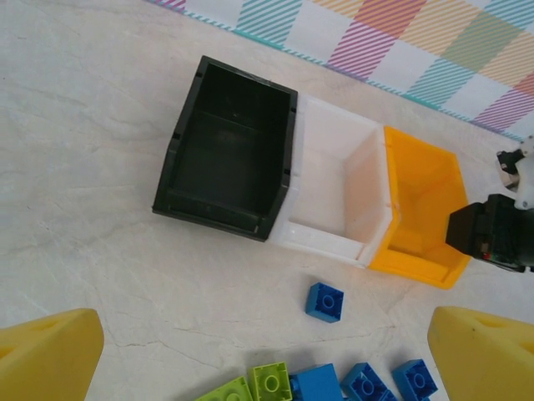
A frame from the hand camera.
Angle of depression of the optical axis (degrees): 55°
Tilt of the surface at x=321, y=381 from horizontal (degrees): 3°
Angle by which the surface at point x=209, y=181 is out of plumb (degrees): 88°
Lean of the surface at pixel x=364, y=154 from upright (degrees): 1°
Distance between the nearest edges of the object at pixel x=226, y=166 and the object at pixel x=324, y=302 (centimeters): 7.3 cm
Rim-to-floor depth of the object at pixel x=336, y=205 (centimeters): 7.8 cm
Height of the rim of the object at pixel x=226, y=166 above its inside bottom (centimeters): 7.5 cm
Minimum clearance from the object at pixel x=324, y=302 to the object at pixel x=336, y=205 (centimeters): 2.9 cm
